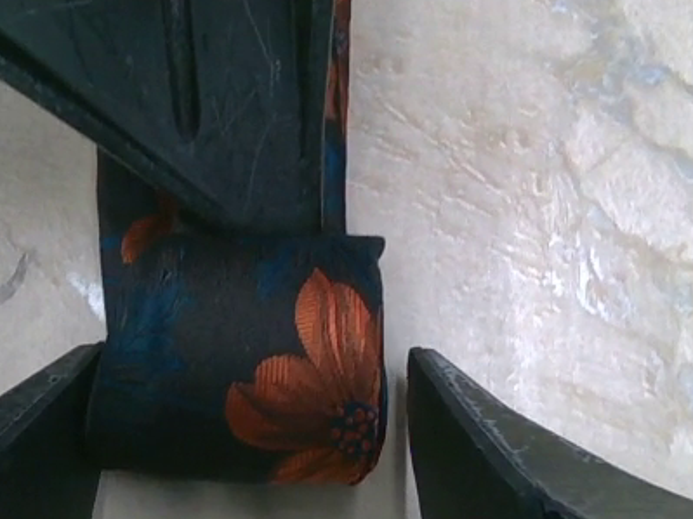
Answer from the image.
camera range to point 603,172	18 centimetres.
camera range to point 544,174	18 centimetres.
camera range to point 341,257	12 centimetres.
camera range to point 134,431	12 centimetres.
